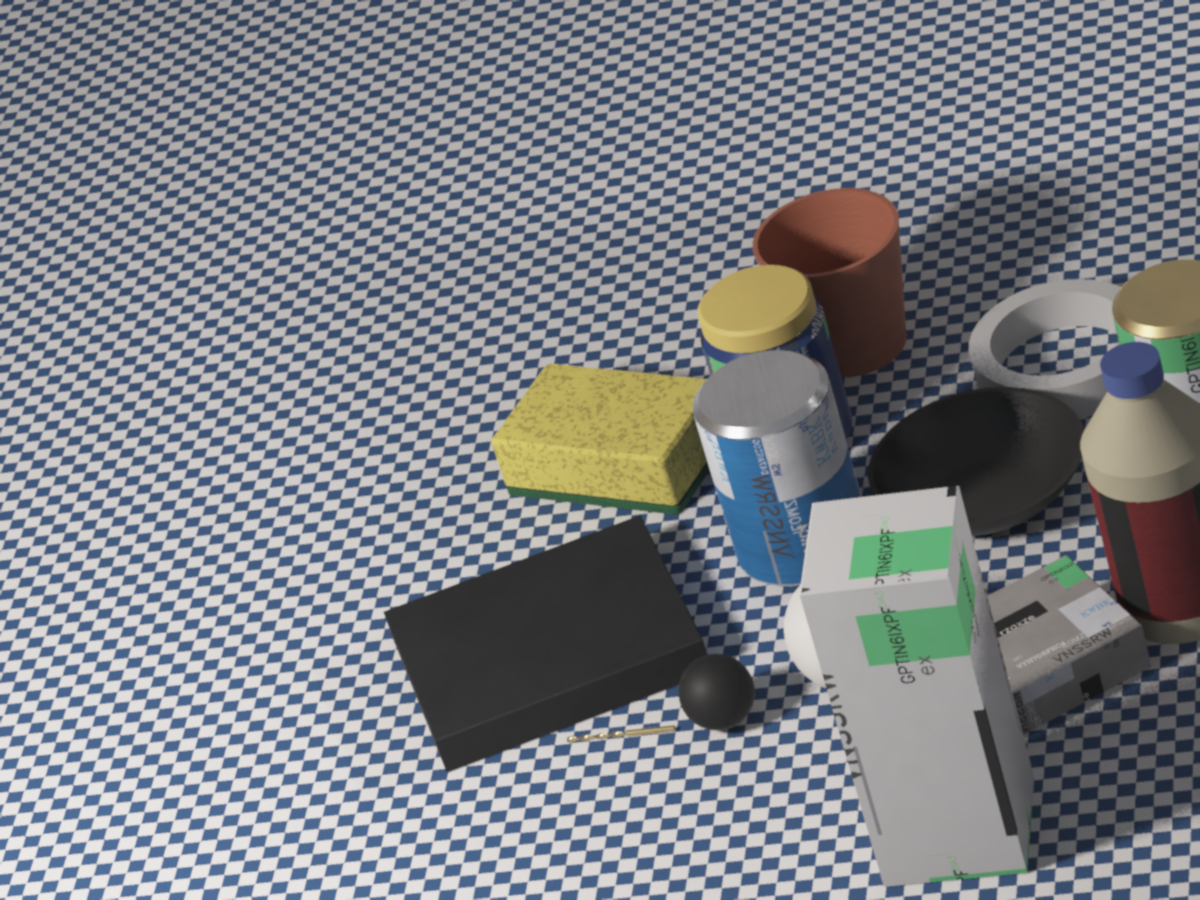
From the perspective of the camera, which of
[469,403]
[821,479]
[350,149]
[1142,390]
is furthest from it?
[350,149]

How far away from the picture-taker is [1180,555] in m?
2.325

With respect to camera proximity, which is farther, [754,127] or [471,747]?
[754,127]

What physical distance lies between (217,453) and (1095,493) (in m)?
0.611

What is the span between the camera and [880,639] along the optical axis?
2.170 metres

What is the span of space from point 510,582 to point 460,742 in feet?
0.397

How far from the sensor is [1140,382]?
2.284 m

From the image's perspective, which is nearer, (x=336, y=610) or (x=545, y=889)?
(x=545, y=889)

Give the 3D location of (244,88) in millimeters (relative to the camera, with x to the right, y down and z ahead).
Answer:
(-234, -238, 3035)

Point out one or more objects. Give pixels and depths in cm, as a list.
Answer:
- box (1063,641): 233.8 cm

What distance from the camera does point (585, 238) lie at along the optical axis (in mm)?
2793

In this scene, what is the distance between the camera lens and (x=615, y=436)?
2.554 m

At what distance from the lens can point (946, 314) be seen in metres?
2.638

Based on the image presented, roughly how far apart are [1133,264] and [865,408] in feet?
0.597

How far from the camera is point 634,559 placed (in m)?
2.490

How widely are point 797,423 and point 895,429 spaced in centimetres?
11.9

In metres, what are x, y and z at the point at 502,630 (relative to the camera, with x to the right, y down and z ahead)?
(-0.052, 0.097, 2.470)

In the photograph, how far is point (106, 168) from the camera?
9.837 feet
